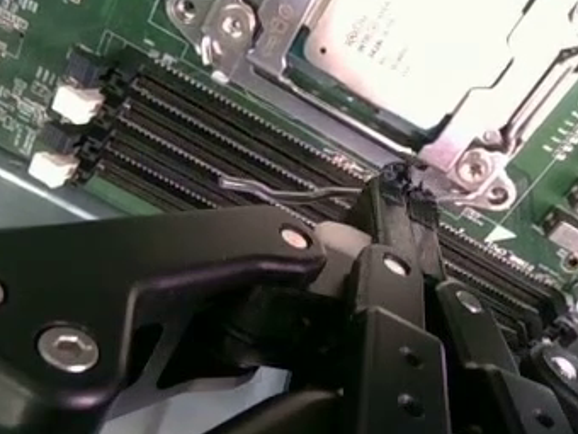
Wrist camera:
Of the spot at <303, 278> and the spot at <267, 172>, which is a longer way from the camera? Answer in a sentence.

The spot at <267, 172> is the more distant one.

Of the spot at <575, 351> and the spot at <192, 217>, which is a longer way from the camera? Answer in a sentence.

The spot at <575, 351> is the more distant one.

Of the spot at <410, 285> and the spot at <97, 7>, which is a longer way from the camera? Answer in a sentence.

The spot at <97, 7> is the more distant one.

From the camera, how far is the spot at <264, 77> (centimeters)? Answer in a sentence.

It's roughly 17.1 cm from the lens.

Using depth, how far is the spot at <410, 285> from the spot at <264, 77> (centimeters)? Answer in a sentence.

I'd say 7.6 cm.

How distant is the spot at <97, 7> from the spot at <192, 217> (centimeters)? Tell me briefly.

About 9.0 cm, straight-line.

